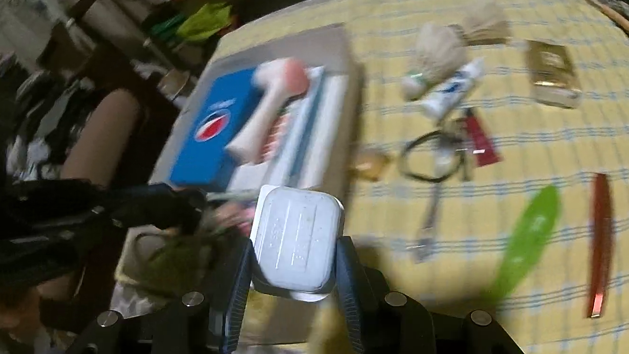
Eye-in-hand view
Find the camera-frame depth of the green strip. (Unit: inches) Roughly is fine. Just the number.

7

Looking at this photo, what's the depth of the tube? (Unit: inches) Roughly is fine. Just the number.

9

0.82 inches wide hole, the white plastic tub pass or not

No

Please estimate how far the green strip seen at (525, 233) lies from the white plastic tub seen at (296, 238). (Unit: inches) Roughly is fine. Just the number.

7

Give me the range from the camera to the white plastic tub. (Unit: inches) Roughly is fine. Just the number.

4

